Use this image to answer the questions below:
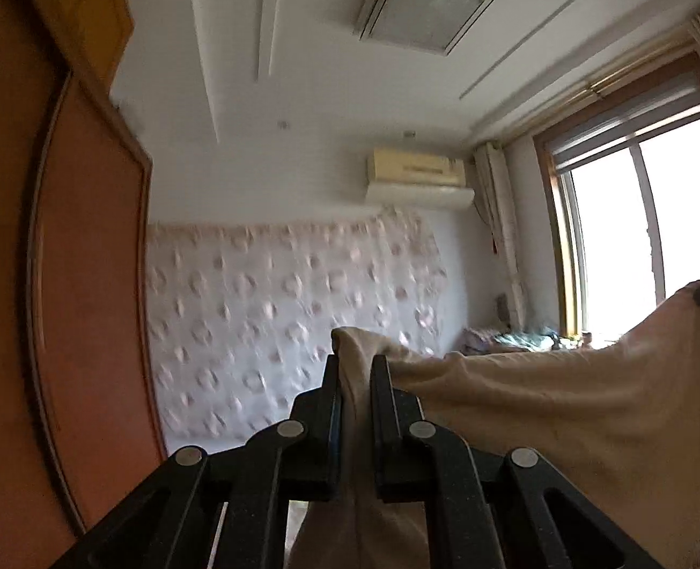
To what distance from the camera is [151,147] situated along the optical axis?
6.401ft

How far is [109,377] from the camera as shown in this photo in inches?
30.10

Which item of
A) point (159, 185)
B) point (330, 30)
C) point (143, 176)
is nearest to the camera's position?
point (143, 176)

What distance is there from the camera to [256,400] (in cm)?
206.4

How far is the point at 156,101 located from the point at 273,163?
3.133 feet

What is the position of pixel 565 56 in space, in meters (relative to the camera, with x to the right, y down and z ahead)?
(1.332, -1.423, 1.363)

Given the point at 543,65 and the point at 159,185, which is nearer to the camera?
the point at 543,65

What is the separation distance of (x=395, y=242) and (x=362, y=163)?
644 mm

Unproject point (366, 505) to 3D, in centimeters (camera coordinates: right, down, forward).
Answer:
(0.5, 7.0, 8.8)

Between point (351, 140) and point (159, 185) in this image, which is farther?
point (351, 140)

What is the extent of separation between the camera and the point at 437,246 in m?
2.48

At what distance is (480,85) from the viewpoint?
5.817 ft

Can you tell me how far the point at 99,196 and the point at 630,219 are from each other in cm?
254.0

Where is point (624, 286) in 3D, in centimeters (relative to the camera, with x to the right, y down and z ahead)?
(167.9, 1.4, 152.1)

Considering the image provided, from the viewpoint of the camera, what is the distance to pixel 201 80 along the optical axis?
1.50 meters

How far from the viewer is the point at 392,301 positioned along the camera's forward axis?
2.35 metres

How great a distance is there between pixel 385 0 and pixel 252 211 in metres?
1.55

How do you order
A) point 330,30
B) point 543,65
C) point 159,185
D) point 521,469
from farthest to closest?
point 159,185, point 543,65, point 330,30, point 521,469

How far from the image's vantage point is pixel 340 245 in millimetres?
2276

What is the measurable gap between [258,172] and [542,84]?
204.2 cm

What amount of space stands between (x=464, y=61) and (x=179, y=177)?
200.3cm

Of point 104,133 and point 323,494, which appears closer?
point 323,494

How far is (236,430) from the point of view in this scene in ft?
6.59
